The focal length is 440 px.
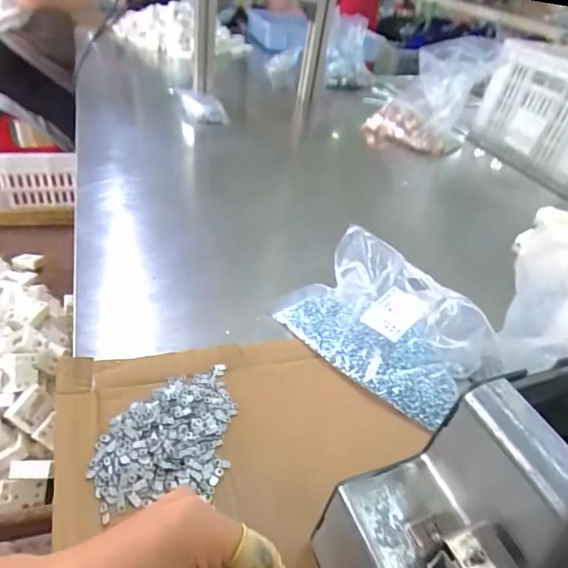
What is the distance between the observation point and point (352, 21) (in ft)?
3.967

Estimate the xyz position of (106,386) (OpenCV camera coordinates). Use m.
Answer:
(-0.142, 0.082, 0.345)

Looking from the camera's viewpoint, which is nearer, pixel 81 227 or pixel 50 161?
pixel 81 227

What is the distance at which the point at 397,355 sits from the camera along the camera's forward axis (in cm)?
41.0

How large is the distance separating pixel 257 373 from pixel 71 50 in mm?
1628

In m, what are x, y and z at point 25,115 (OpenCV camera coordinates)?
(-1.041, -0.678, 1.725)

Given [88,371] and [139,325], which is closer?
[88,371]

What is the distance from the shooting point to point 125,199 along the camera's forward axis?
58.8cm

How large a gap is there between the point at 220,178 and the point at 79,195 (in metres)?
0.205

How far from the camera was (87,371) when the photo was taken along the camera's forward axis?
13.42 inches

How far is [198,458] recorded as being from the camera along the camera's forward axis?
1.005 ft

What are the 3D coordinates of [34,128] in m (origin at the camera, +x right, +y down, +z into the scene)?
(-1.022, -0.637, 1.753)

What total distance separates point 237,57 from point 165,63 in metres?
0.299

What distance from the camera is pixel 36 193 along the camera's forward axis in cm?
96.8

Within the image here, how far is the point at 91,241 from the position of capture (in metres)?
0.512

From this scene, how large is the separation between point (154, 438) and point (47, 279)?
0.410 m

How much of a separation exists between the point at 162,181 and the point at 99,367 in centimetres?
36.5

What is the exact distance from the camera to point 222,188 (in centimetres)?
66.1

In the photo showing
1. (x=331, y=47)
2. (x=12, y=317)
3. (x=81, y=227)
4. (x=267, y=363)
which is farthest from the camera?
(x=331, y=47)

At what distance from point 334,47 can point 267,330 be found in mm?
1069

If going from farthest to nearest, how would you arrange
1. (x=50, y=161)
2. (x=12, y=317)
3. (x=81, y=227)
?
(x=50, y=161) > (x=81, y=227) > (x=12, y=317)

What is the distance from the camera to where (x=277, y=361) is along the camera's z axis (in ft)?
1.314

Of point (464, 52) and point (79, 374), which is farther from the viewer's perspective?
point (464, 52)
